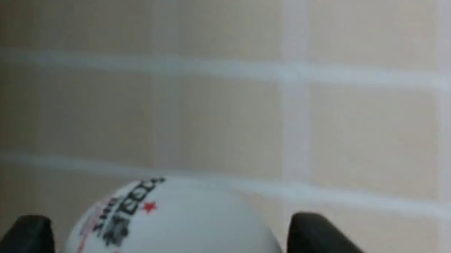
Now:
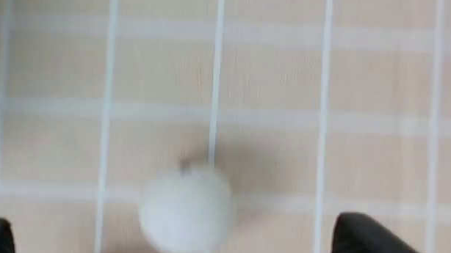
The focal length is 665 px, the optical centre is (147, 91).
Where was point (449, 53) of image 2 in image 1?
out of view
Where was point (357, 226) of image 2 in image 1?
on the gripper
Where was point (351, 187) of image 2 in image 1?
out of view
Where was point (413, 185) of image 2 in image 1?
out of view
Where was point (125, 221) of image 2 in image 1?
out of view
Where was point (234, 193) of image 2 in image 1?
out of view
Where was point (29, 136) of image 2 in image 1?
out of view
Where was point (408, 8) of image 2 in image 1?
out of view
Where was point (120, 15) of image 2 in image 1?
out of view
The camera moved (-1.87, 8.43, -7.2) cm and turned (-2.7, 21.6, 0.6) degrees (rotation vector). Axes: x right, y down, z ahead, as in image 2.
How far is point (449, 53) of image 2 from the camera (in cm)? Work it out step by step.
Same point in image 1: out of view, so can't triangulate
Depth ≈ 30.5 cm
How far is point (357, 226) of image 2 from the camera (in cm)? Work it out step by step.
Same point in image 1: it moves with the camera, so can't triangulate
Depth ≈ 10.7 cm
